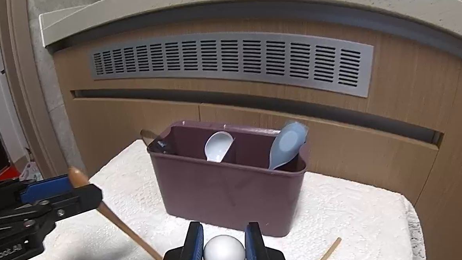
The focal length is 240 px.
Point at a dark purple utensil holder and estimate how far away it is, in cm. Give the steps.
Pixel: (232, 193)
Edges: (151, 160), (300, 188)
Size in the image = √((300 - 151)² + (188 - 160)²) = 152 px
Real size ≈ 17.4 cm
Depth = focal length × real size / size in the image = 240 × 17.4 / 152 = 27.5 cm
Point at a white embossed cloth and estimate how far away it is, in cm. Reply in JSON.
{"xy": [379, 253], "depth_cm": 25.1}
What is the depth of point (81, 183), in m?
0.164
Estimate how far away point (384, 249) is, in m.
0.253
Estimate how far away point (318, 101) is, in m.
0.341
